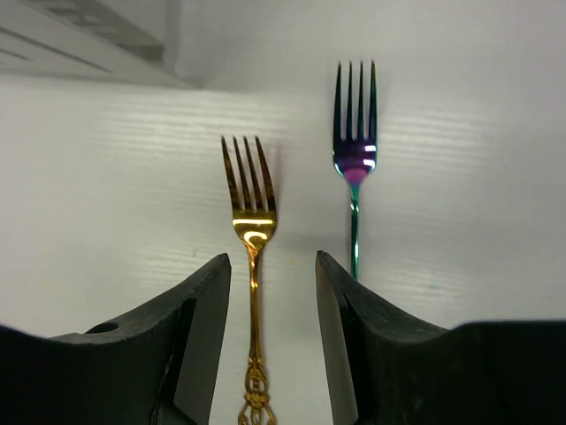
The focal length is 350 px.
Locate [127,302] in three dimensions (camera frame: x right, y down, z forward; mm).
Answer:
(-104, 58, 229)

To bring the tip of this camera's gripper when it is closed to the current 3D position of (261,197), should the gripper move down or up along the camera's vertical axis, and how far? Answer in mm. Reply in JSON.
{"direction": "up", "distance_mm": 29}

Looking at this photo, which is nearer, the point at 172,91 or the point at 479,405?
the point at 479,405

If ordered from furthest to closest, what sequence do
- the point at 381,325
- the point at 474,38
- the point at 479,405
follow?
the point at 474,38 > the point at 381,325 > the point at 479,405

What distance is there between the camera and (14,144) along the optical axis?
0.734ft

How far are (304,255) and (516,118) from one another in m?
0.133

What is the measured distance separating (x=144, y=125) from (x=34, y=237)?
0.112 metres

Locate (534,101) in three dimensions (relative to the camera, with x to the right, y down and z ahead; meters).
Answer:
(0.126, -0.057, 0.175)

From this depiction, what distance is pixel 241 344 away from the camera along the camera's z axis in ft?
0.728

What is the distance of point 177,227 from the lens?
21.5cm

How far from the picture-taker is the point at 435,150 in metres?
0.186

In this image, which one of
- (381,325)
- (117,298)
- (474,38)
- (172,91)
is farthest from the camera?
(117,298)

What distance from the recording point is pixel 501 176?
183 millimetres

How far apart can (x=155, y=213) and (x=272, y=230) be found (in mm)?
75

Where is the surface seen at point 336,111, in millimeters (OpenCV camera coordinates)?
(27, -55, 186)

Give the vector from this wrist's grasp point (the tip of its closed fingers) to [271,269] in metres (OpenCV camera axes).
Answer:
(-0.003, 0.014, 0.061)

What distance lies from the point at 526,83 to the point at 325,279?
15.2cm

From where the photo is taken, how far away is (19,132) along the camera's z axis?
0.222 meters

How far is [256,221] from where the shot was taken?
0.670 ft

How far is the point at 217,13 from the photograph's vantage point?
19.1cm

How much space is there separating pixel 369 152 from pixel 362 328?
132 millimetres

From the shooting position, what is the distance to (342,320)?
0.079 meters

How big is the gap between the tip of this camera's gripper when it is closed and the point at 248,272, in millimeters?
68

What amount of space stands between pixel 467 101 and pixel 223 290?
154 mm

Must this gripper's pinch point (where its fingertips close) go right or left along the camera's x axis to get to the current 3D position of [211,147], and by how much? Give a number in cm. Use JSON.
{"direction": "left", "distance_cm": 3.7}

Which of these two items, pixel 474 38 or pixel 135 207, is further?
pixel 135 207
